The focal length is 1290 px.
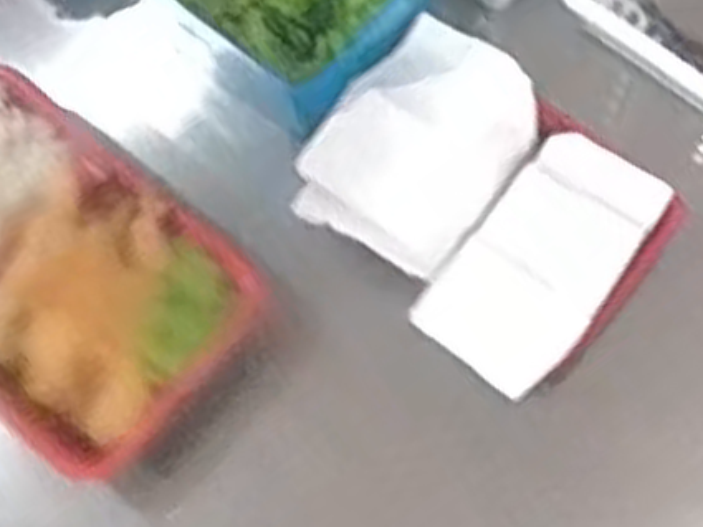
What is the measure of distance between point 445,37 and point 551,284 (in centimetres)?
14.6

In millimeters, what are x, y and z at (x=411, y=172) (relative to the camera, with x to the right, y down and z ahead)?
(31, -47, 657)

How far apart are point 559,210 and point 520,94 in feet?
0.217

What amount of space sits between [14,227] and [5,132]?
0.179 ft

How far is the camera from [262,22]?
2.287 ft

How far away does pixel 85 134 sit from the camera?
71.5 centimetres

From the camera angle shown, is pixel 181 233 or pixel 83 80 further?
pixel 83 80

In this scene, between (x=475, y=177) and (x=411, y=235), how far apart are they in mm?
45

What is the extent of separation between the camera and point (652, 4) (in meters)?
0.740

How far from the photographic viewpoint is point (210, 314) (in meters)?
0.684

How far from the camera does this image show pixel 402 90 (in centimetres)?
65.3

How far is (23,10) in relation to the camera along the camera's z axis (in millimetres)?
796

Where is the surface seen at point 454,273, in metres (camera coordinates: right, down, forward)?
(0.052, 0.005, 0.652)

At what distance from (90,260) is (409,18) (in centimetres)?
21.7

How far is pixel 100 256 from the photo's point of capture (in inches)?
27.35

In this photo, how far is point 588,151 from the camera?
687mm

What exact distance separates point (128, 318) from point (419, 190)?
6.68 inches

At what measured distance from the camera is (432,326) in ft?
2.129

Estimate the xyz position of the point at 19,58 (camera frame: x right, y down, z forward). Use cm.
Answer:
(-20.9, -13.0, 81.1)

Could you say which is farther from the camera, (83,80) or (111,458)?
(83,80)
